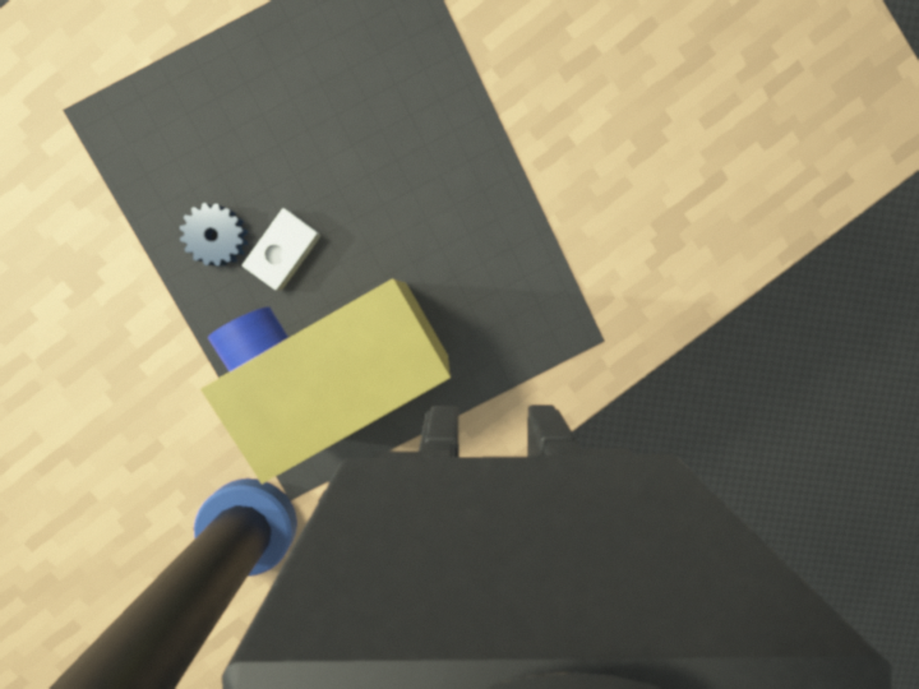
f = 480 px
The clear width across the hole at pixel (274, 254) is 1.8cm.
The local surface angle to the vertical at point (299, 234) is 90°.
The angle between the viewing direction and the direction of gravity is 7°.
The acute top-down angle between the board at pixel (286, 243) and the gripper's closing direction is 52°.
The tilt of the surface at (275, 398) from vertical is 90°.
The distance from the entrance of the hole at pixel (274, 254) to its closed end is 0.6cm.
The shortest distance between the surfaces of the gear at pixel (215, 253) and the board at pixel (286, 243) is 1.0cm.
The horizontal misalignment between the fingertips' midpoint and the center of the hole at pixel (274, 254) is 18.3cm.
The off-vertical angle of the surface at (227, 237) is 90°.
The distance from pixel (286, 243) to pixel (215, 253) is 6.3cm.
